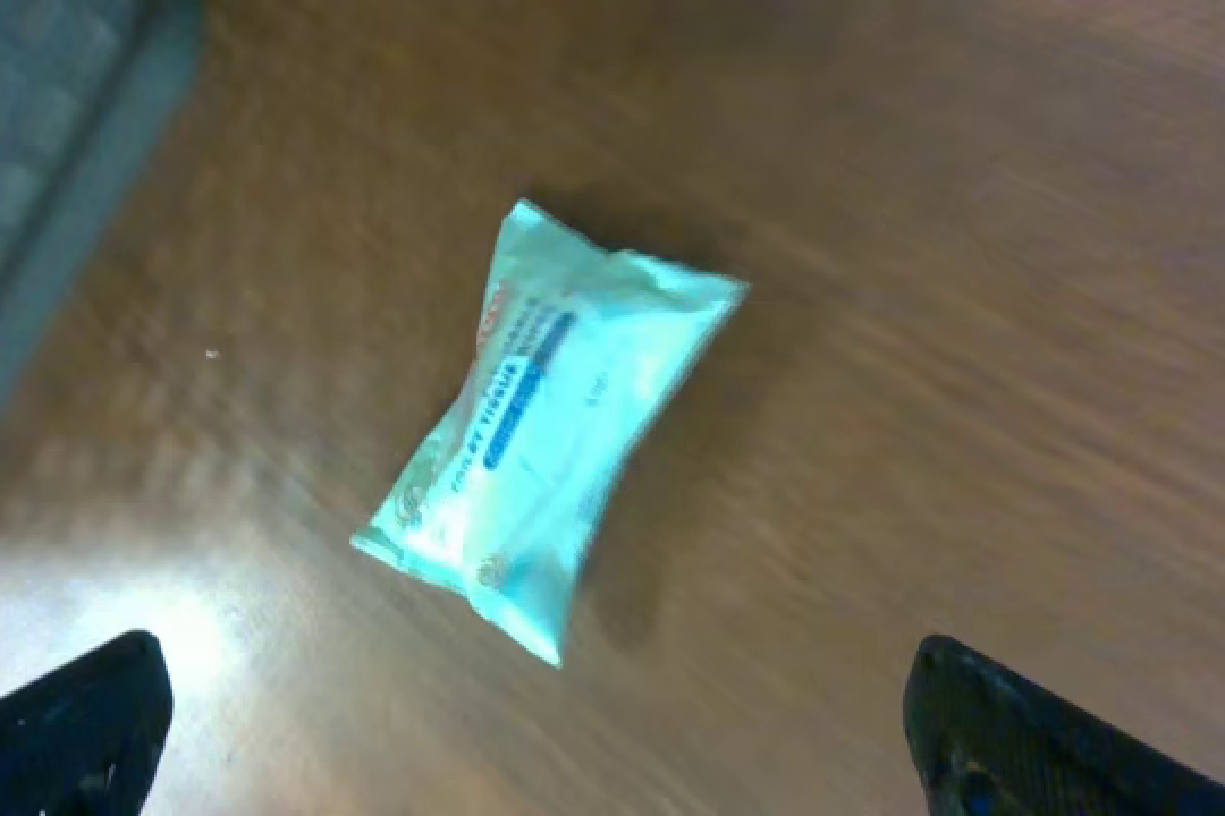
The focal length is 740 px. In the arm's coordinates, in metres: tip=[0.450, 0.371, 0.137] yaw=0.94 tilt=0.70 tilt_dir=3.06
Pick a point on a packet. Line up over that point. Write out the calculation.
Packet: at (604, 318)
Spot straight below the gripper: (714, 588)
Gap right in the picture ~ -0.022 m
Gap up in the picture ~ 0.076 m
Picture right, in the arm's axes = (cos(yaw), sin(yaw)) = (cos(0.94), sin(0.94)) = (0.590, 0.808)
Picture up, in the arm's axes = (-sin(yaw), cos(yaw)) = (-0.808, 0.590)
Move = gap right * picture right + gap up * picture up = -0.022 * (0.590, 0.808) + 0.076 * (-0.808, 0.590) = (-0.074, 0.027) m
Target = tip + move = (0.450, 0.371) + (-0.074, 0.027) = (0.376, 0.398) m
Length of the move = sqrt((-0.074)**2 + 0.027**2) = 0.079 m
Already lined up (within 0.02 m)? 0.079 >= 0.02, so no
